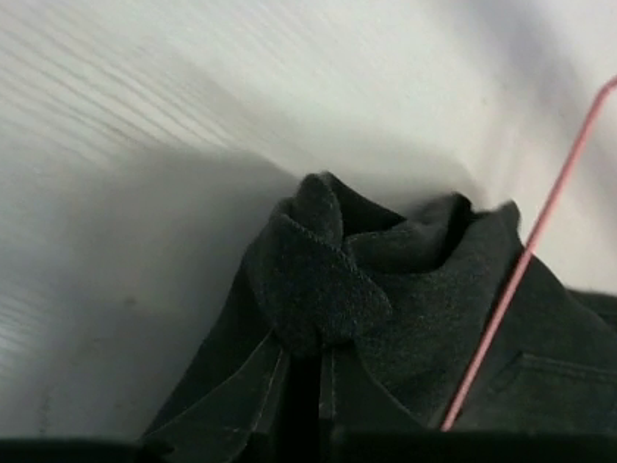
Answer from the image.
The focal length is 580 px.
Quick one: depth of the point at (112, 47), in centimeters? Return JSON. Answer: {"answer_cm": 18.5}
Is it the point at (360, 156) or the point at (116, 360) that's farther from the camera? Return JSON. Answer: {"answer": "point at (360, 156)"}
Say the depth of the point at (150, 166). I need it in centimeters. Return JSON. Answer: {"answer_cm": 19.7}
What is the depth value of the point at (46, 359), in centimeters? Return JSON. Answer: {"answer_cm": 18.7}
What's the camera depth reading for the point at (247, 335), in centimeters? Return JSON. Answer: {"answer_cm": 14.1}
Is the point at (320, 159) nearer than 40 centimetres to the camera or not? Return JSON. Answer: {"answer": true}
